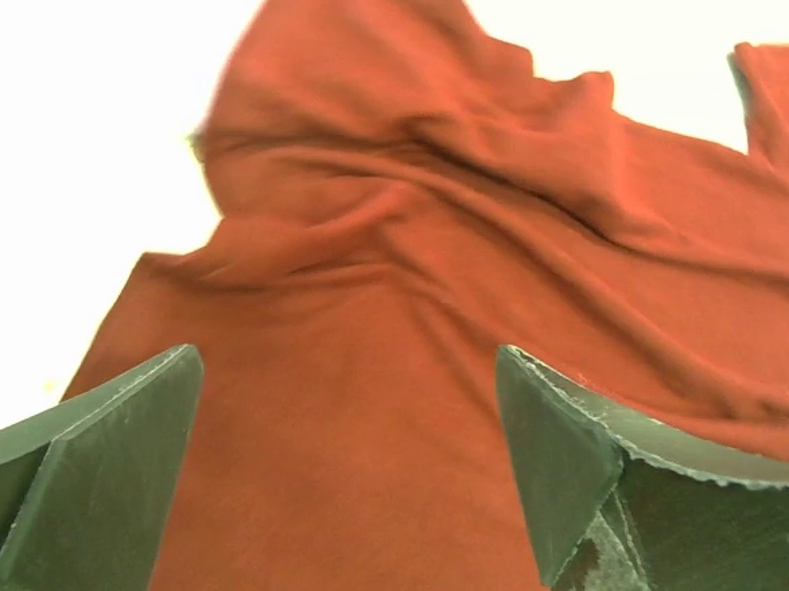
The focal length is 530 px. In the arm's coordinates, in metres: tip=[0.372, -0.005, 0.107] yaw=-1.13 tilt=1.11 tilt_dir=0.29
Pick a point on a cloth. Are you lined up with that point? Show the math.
Cloth: at (434, 203)
Spot straight below the gripper: (293, 376)
Gap right in the image ≈ 0.068 m
Gap up in the image ≈ 0.087 m
Image right, in the arm's axes = (cos(yaw), sin(yaw)) = (cos(-1.13), sin(-1.13)) = (0.427, -0.904)
Image up, in the arm's axes = (-sin(yaw), cos(yaw)) = (0.904, 0.427)
Move = gap right × image right + gap up × image up = 0.068 × (0.427, -0.904) + 0.087 × (0.904, 0.427) = (0.108, -0.024) m
New position = tip + move = (0.372, -0.005) + (0.108, -0.024) = (0.480, -0.029) m
Length of the move = √(0.108² + (-0.024)²) = 0.111 m
Lined up (within 0.02 m)? 0.111 ≥ 0.02, so no
